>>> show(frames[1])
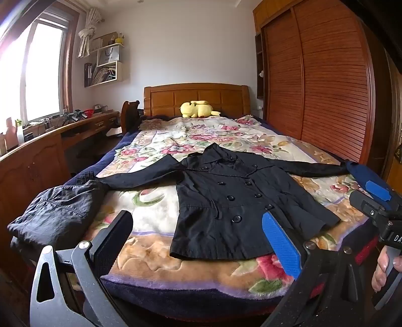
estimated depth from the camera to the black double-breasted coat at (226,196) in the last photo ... 0.47 meters
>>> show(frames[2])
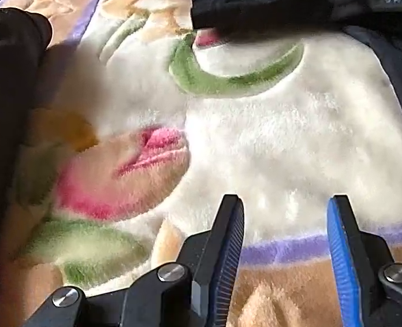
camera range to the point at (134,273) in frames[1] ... 0.22 meters
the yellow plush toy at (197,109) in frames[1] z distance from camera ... 1.74 meters
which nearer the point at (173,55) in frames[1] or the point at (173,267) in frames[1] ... The point at (173,267) in frames[1]
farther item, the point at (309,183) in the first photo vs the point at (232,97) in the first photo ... The point at (232,97) in the first photo
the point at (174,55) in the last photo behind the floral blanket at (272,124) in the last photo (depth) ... 0.05 meters
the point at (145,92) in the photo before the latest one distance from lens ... 1.73 meters
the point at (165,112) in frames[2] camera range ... 0.24 meters
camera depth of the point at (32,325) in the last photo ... 0.07 meters
